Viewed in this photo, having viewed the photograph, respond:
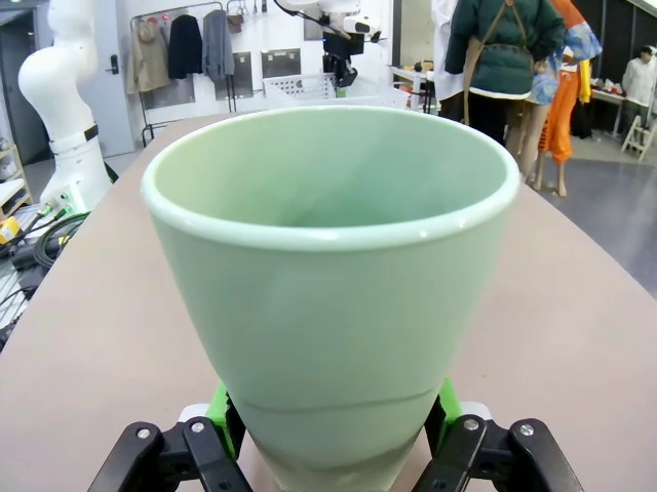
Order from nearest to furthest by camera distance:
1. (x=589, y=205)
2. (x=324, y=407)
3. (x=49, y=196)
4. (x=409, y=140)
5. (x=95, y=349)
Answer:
(x=324, y=407) < (x=409, y=140) < (x=95, y=349) < (x=49, y=196) < (x=589, y=205)

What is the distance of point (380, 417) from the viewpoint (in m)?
0.082

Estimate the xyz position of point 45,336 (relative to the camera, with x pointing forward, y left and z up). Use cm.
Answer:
(24.0, 23.6, -6.3)

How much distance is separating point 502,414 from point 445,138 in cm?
17.6

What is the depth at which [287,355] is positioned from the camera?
0.215 ft

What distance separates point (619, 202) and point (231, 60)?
3722 millimetres

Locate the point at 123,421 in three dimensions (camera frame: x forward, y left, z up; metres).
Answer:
(0.189, 0.127, -0.099)

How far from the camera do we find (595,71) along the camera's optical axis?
3.670 meters

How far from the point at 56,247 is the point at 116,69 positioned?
3280 mm

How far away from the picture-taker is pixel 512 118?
1820 mm

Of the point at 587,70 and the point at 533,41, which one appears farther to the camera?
the point at 587,70

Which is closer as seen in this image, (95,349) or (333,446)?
(333,446)

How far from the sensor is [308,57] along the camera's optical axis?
3.375m

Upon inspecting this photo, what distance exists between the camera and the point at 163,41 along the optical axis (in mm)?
3006

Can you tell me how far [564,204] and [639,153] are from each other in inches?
110.70

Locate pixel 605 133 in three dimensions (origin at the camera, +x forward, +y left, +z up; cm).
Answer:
(412.8, -399.1, 184.3)

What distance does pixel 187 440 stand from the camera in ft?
0.287

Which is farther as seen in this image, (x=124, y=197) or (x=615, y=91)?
(x=615, y=91)

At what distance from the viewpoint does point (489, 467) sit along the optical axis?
87 millimetres

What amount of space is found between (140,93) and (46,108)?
11.223 feet

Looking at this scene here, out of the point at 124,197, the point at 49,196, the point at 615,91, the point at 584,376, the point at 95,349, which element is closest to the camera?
the point at 584,376

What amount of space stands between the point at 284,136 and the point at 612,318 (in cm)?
30.4

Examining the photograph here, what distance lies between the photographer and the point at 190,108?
11.472 feet
